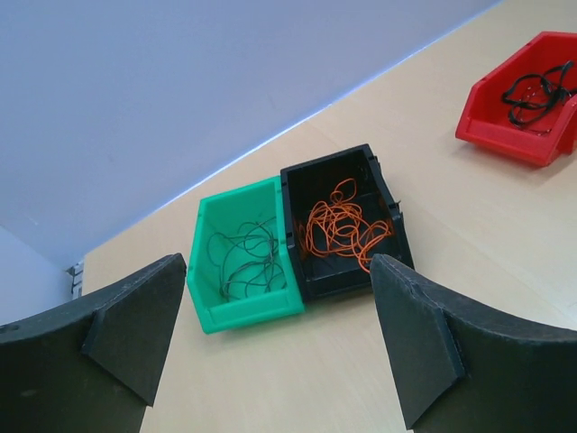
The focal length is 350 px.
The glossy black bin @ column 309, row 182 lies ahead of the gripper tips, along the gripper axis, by 0.244 m.
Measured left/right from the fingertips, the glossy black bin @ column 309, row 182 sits 0.031 m right.
